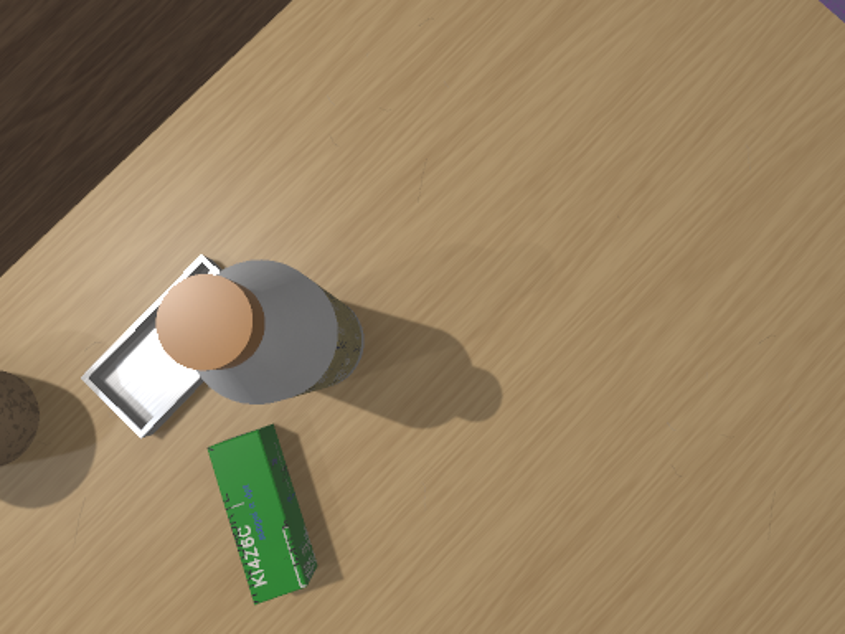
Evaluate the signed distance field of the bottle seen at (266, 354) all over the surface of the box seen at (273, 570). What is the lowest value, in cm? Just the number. 3
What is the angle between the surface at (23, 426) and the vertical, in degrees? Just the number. 6
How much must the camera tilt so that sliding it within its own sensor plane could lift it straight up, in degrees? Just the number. 85
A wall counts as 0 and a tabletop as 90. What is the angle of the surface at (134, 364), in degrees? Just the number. 90
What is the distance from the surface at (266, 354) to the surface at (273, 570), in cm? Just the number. 17
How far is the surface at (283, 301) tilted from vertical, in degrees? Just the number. 25
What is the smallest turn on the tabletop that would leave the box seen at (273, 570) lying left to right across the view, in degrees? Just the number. 71
